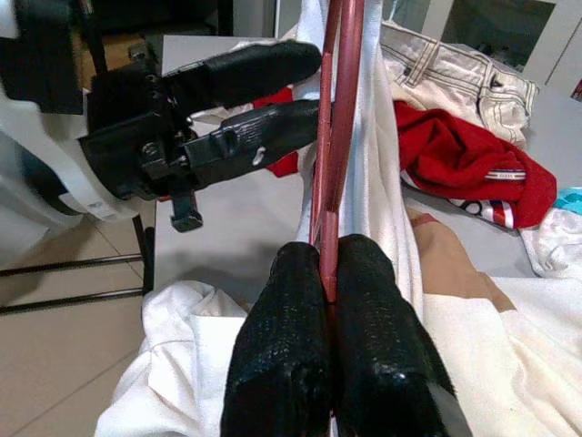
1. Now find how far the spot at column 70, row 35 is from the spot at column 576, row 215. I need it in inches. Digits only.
16.4
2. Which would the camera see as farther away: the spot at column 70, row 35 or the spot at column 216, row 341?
spot at column 216, row 341
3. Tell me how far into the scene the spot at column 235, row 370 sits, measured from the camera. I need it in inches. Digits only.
2.4
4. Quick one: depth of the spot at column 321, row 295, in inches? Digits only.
2.8
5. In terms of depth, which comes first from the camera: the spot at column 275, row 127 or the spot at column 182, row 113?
spot at column 275, row 127
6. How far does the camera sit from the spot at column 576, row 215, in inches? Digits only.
13.6
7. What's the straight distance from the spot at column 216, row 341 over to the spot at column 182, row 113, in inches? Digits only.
5.0
